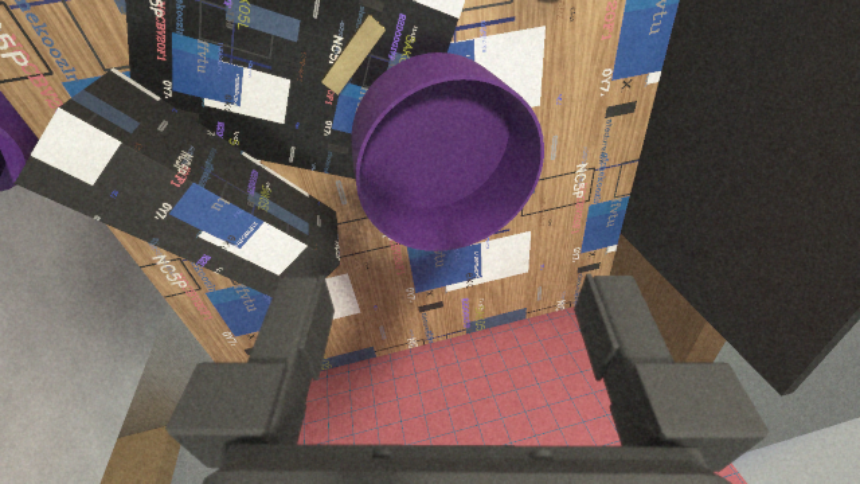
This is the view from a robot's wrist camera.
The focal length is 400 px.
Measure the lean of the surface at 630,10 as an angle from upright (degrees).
90
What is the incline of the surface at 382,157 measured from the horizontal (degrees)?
0
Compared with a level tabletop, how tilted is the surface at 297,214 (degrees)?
90
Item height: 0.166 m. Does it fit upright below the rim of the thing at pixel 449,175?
no
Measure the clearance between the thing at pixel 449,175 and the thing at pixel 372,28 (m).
0.023
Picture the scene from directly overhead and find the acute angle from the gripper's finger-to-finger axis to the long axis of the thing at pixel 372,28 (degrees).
46
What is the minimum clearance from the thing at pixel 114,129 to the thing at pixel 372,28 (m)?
0.117
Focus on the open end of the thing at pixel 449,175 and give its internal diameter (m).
0.191
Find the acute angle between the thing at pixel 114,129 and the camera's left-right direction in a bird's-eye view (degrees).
47
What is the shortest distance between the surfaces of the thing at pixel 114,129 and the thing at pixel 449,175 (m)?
0.053
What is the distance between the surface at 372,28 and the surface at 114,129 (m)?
0.235
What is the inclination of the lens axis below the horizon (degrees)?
50
